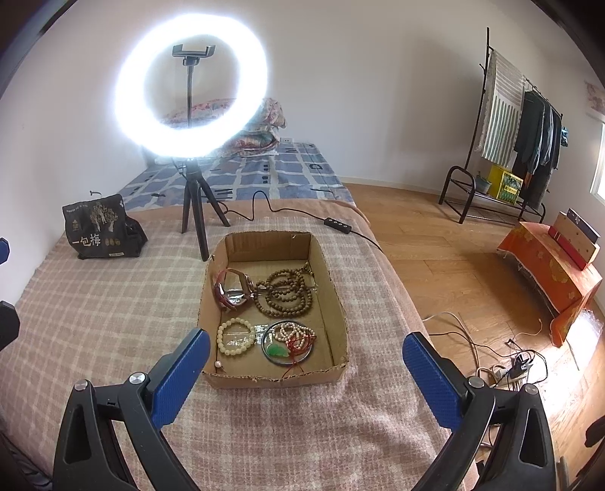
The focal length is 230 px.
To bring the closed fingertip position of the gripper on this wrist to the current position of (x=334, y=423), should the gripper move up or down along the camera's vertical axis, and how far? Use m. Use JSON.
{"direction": "down", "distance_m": 0.150}

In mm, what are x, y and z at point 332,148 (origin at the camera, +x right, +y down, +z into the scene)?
(210, -862, 1596)

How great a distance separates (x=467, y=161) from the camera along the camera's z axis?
129.0 cm

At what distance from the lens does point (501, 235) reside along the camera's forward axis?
1.41 m

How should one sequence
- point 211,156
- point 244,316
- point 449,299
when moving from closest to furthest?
point 244,316 < point 449,299 < point 211,156

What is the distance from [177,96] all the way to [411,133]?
1.78m

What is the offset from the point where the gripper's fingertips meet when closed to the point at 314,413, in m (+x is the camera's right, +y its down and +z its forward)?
(0.010, 0.141, 0.102)

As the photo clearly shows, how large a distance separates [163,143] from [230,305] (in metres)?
0.31

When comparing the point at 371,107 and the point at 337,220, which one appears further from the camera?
the point at 371,107

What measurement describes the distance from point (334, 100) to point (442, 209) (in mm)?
1182

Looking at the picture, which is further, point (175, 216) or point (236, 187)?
point (236, 187)

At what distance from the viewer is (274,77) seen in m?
1.21

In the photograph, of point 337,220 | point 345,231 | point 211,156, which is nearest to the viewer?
point 345,231

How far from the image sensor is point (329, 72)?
1204mm

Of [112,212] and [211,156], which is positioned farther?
[211,156]

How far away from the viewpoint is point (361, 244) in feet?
1.67

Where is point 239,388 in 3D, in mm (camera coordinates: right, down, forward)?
(-81, 157, 252)

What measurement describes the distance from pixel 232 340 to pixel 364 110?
173.2 centimetres

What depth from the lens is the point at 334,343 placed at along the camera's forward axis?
11.51 inches

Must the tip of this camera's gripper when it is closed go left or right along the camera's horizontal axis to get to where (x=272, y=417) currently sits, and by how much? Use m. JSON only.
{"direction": "left", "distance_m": 0.038}

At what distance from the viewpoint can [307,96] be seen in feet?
4.33

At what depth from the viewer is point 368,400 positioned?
250mm

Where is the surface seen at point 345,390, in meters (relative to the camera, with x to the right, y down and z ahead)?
(0.053, 0.165, 0.265)

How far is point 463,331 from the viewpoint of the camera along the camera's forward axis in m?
0.72

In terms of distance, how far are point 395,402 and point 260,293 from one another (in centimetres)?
26.4

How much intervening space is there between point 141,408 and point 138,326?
1.086 feet

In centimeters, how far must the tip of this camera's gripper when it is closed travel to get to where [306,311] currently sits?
22.6
